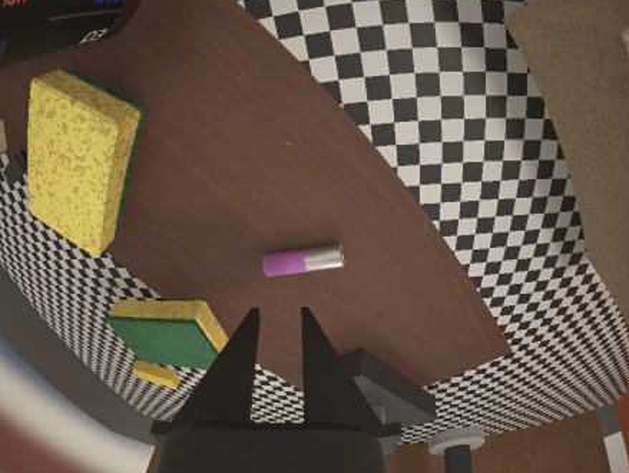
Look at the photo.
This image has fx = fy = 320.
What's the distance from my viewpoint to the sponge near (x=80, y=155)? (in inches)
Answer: 5.6
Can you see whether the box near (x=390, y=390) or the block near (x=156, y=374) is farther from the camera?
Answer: block
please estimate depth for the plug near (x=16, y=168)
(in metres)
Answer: 0.176
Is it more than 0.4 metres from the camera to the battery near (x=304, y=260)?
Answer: no
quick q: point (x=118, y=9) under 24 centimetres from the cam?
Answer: yes
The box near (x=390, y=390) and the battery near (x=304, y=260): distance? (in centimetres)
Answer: 15.6
